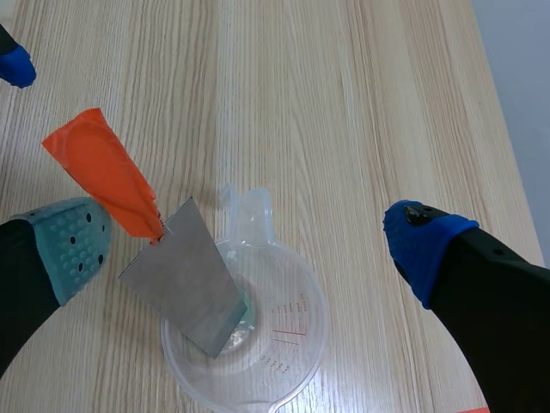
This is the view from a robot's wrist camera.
Of the orange tag at <107, 176> and point <121, 289>, the one farther from the camera is point <121, 289>.
Relative to the camera, point <529, 380> sits at a depth of 6 cm.
Checking point <369, 229> against point <17, 335>, the farther from the camera turns out to be point <369, 229>.
The 3D distance between the orange tag at <107, 176> and point <529, 380> comes to 11 cm.
